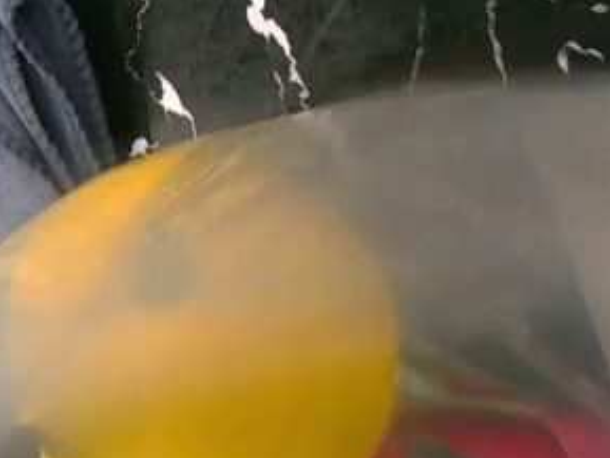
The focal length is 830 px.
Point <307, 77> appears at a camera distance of 225 mm.
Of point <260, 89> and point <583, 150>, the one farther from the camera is point <260, 89>.
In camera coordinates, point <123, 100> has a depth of 254 mm.
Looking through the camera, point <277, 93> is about 230 mm away.
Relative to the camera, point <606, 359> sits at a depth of 202 mm.
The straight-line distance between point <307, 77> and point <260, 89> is 15 mm.
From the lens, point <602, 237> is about 198 mm away.
